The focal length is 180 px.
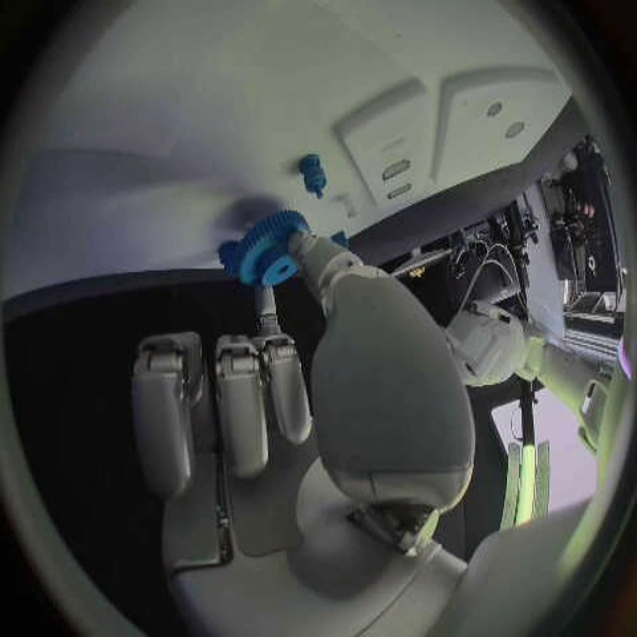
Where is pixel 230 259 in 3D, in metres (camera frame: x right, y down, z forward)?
(-0.075, -0.043, 0.148)

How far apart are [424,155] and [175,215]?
18.7cm

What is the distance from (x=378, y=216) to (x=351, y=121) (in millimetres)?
159

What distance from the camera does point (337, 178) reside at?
0.401 ft

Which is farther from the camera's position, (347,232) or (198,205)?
(347,232)

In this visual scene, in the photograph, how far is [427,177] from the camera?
5.36 inches

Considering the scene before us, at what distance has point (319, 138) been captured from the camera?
0.08 metres

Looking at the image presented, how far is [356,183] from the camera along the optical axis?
5.26 inches

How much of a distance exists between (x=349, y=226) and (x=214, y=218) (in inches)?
6.47

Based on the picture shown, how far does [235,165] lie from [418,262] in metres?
1.58

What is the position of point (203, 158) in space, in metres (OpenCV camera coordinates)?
(-0.055, -0.065, 0.066)

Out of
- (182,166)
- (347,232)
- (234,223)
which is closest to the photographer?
(182,166)

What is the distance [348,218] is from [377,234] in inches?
4.52

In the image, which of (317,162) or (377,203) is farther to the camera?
(377,203)

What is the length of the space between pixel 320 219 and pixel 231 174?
0.11 m

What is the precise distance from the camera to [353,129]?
7.6 centimetres

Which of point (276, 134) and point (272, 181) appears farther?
point (272, 181)

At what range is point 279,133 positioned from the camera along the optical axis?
0.236 feet

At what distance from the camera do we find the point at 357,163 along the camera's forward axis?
10.3cm

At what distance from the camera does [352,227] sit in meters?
0.22

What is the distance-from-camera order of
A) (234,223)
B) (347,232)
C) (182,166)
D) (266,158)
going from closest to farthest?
(182,166) → (266,158) → (234,223) → (347,232)

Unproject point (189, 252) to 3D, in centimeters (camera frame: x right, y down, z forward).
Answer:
(-11.2, -4.8, 13.4)

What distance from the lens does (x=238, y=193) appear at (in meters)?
0.10
